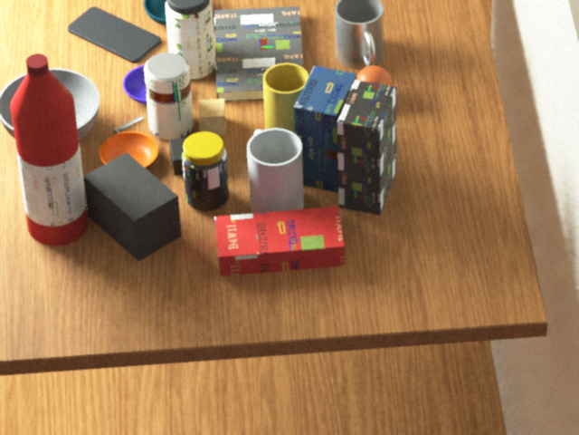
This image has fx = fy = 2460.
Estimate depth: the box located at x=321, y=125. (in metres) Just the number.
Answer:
3.50
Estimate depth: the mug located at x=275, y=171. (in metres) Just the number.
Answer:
3.47
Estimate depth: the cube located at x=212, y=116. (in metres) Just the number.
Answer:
3.66
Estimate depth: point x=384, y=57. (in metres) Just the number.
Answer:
3.80
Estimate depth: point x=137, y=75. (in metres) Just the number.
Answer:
3.76
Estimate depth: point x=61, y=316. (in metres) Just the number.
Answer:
3.42
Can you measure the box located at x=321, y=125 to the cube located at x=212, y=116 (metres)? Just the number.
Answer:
0.22
